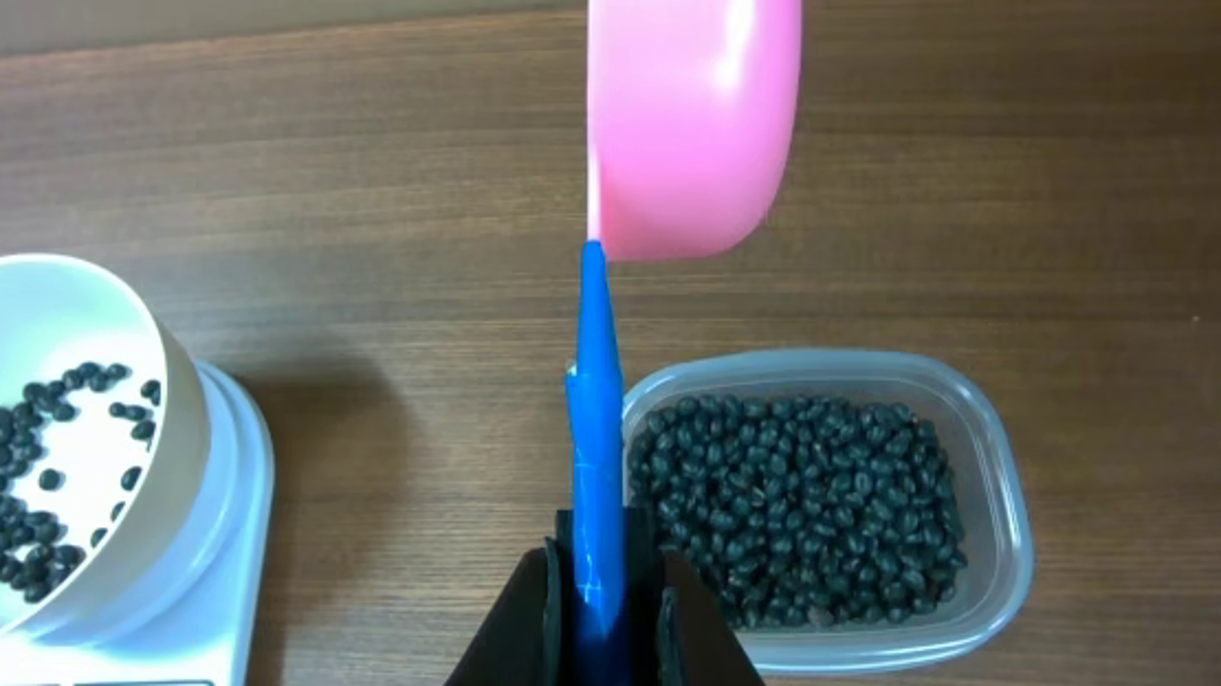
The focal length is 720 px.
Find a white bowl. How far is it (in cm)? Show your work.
Pixel: (18, 315)
Opposite edges: (61, 258), (61, 625)
Apparent size = 625 - 258 = 367 px
Actual size ≈ 15.3 cm
Distance from the camera = focal length · actual size / apparent size = 720 · 15.3 / 367 = 30.0 cm
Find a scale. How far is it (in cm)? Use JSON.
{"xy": [117, 667], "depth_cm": 31.8}
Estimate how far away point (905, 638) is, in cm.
25.2
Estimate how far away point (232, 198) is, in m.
0.447
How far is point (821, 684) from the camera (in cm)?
31.3
